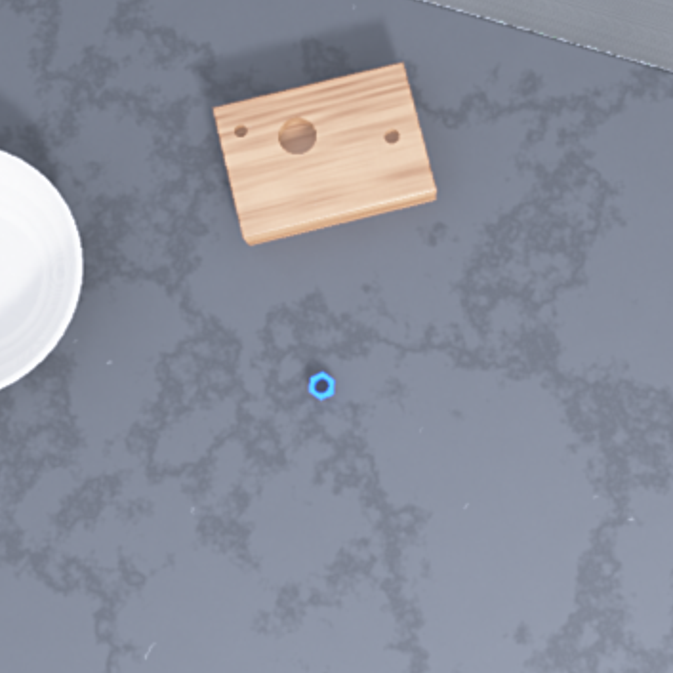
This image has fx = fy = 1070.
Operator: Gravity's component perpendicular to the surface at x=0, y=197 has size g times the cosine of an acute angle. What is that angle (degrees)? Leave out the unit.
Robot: 36
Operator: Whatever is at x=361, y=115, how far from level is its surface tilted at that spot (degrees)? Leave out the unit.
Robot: 0
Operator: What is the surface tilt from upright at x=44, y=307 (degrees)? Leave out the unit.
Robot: 55
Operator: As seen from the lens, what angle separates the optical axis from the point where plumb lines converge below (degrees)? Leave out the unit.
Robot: 7
